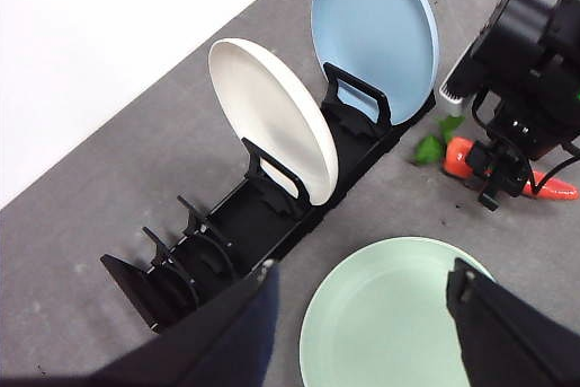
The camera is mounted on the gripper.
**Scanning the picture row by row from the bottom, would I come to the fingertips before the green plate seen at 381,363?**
No.

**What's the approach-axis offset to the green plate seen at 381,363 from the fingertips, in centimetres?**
28.0 centimetres.

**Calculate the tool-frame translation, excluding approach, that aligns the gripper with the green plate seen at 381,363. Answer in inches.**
0.6 inches right / 10.6 inches down.

